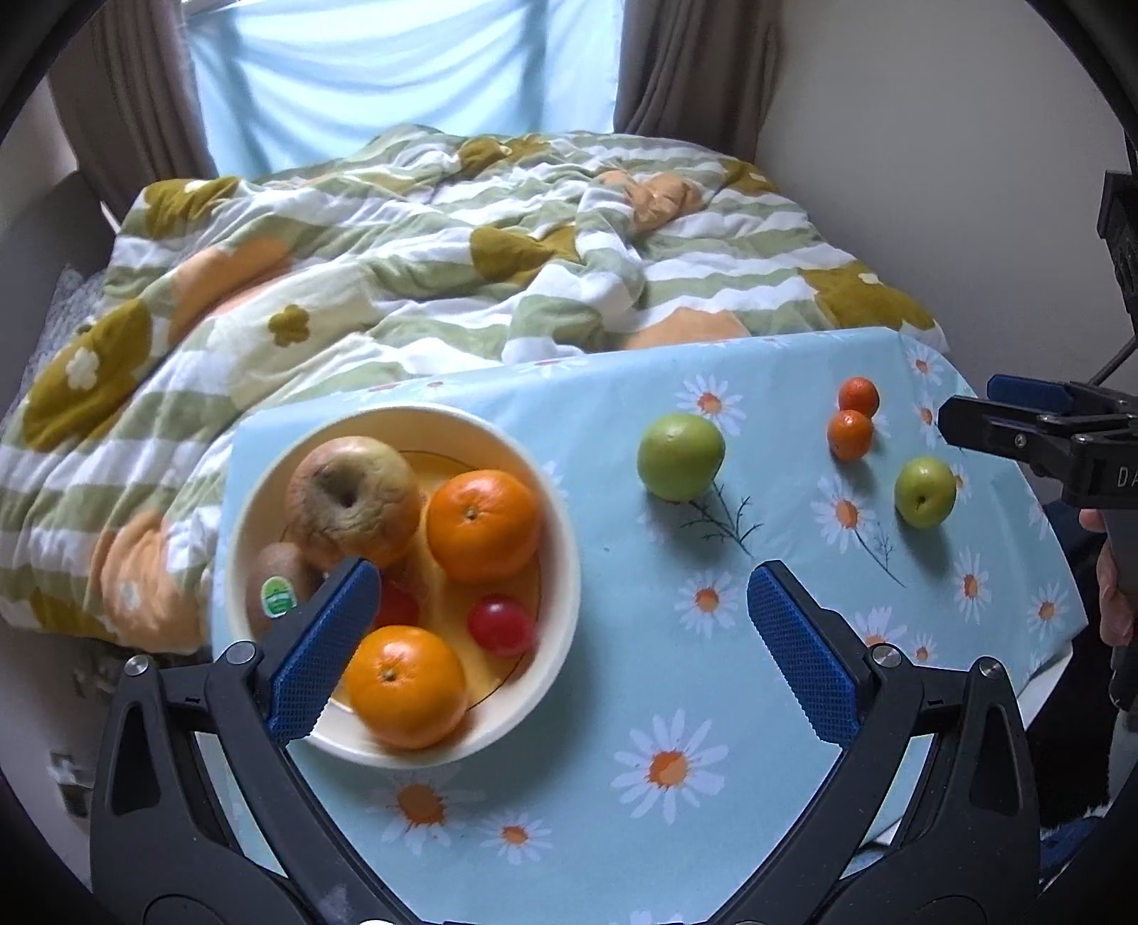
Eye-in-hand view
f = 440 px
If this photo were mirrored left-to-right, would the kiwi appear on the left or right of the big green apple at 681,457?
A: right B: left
A
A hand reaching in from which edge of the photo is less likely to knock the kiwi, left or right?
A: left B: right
B
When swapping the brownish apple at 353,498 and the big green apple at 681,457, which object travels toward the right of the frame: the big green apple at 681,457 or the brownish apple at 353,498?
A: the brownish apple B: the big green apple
A
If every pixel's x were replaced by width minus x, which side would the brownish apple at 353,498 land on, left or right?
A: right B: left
A
